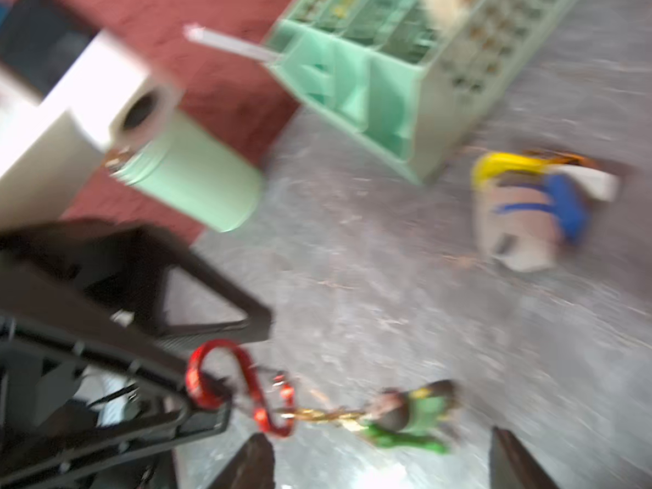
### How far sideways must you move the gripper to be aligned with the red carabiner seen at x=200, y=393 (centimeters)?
Something like 5.6 centimetres left.

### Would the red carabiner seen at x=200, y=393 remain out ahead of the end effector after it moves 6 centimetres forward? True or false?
False.

